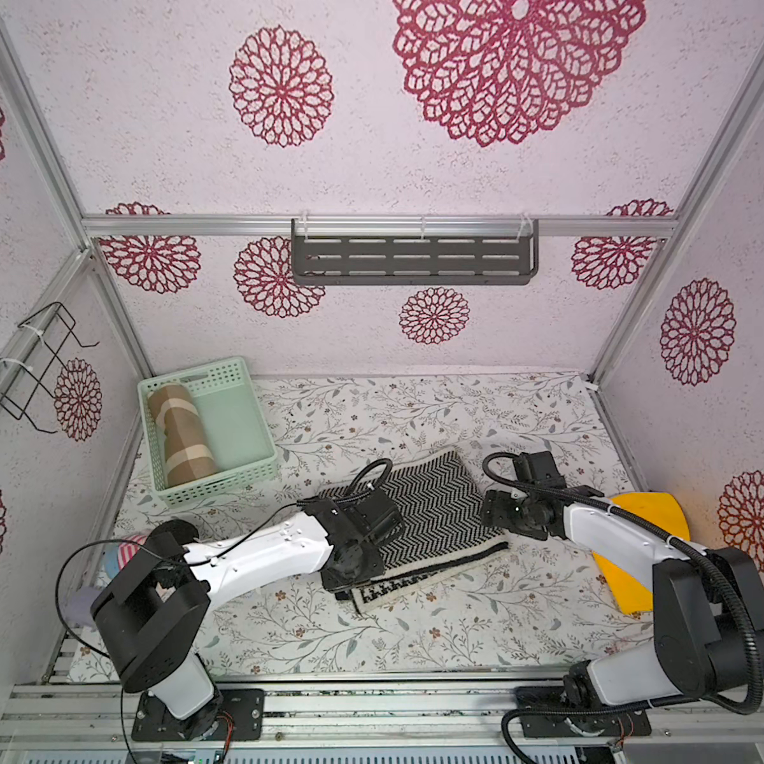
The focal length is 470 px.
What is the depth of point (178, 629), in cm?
43.6
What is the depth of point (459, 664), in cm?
80.8
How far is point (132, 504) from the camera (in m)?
1.01
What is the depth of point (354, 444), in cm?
110.5
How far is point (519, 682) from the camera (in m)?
0.90
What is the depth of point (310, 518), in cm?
59.9
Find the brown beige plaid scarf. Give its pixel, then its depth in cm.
(188, 454), 100.3 cm
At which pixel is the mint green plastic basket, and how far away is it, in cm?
(205, 431), 116.0 cm
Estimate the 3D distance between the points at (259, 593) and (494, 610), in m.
0.43
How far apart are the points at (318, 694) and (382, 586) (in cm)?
20.8
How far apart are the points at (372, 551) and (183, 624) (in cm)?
39.1
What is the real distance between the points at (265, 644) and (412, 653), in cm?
25.5
